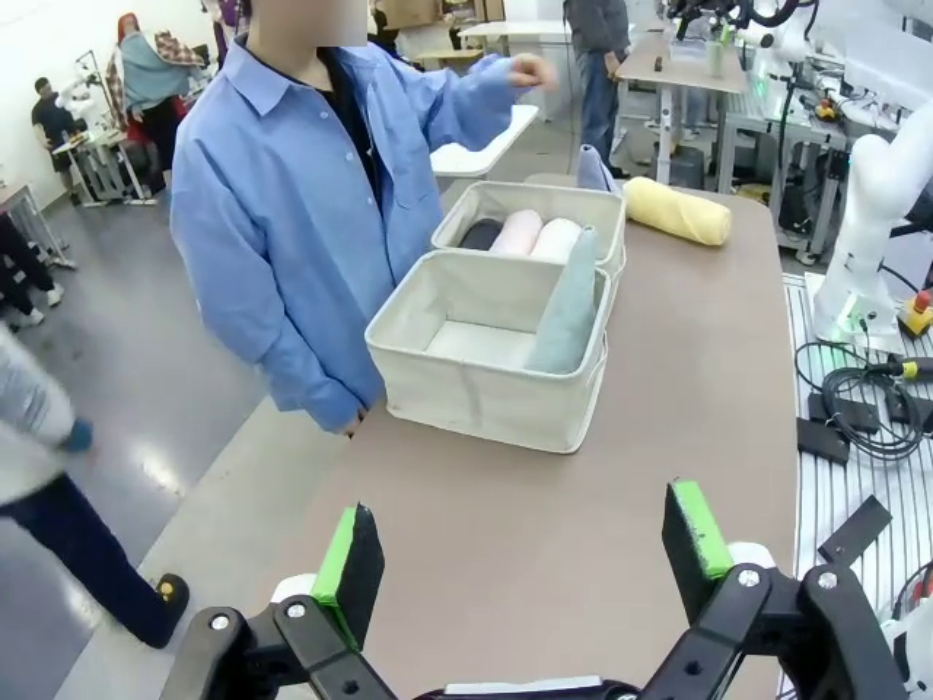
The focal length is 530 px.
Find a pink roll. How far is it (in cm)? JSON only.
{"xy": [522, 226], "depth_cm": 88.1}
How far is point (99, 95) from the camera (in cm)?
367.0
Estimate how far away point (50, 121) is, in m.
3.46
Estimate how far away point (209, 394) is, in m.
2.14
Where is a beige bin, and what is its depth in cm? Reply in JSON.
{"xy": [452, 336], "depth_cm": 83.8}
